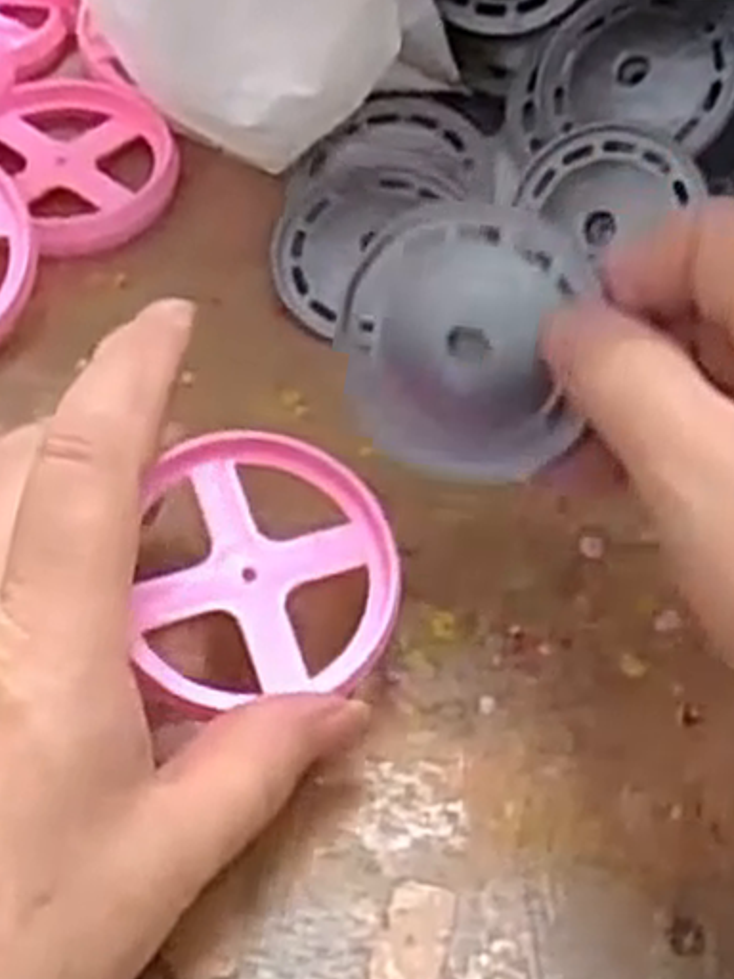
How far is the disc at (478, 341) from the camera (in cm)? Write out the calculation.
Opposite edges: (466, 200), (466, 481)
Actual span ~ 5.9 cm
Apparent span = 481 - 200 = 281 px
Focal length ~ 1500 px
Depth = focal length * actual span / apparent span = 1500 * 5.9 / 281 = 31.5 cm
